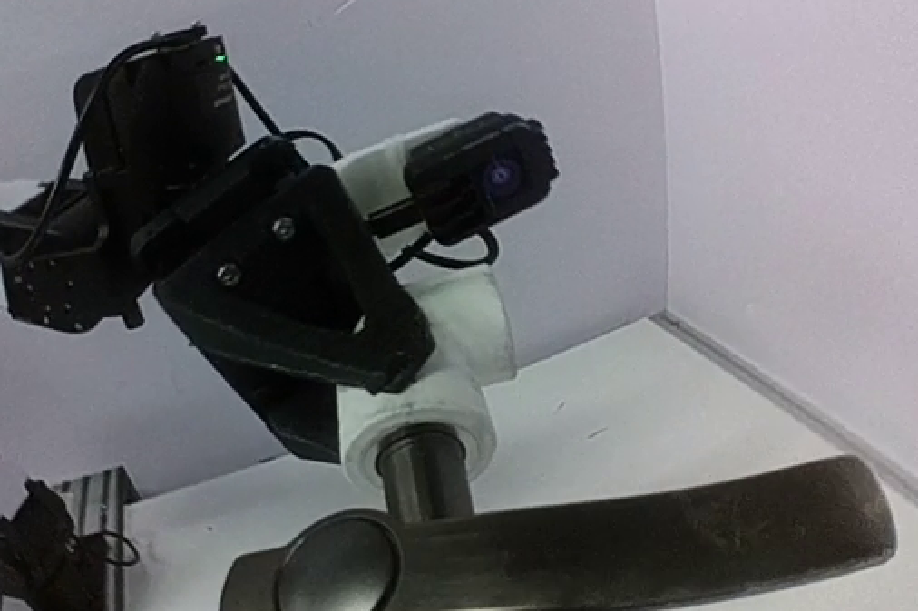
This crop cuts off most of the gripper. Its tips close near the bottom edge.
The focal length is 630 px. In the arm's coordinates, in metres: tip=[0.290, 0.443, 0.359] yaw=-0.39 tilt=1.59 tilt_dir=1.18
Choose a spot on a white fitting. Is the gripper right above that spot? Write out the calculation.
White fitting: at (430, 379)
Spot straight below the gripper: below the image
Gap right in the image ~ 0.004 m
Gap up in the image ~ 0.057 m
Image right, in the arm's axes = (cos(yaw), sin(yaw)) = (cos(-0.39), sin(-0.39)) = (0.925, -0.380)
Image up, in the arm's axes = (-sin(yaw), cos(yaw)) = (0.380, 0.925)
Move = gap right * image right + gap up * image up = 0.004 * (0.925, -0.380) + 0.057 * (0.380, 0.925) = (0.025, 0.051) m
Target = tip + move = (0.290, 0.443) + (0.025, 0.051) = (0.315, 0.494) m
Length of the move = sqrt(0.025**2 + 0.051**2) = 0.057 m
Lined up (within 0.02 m)? 0.057 >= 0.02, so no
